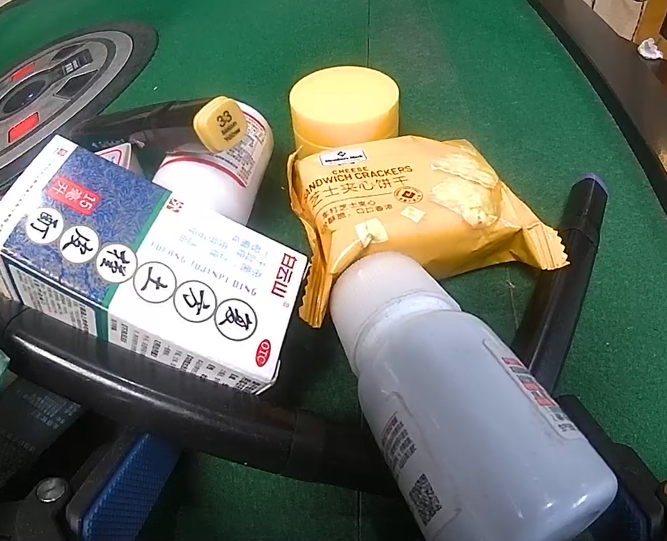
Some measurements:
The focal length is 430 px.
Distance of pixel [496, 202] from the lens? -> 12.6 centimeters, roughly.
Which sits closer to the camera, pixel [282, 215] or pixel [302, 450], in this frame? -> That would be pixel [302, 450].
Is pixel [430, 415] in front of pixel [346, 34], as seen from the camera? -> yes
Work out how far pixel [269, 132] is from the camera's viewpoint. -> It's roughly 15.0 centimeters from the lens.
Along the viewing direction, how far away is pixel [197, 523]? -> Approximately 10.0 centimeters.
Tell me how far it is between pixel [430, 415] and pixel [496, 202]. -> Around 7.8 centimeters.
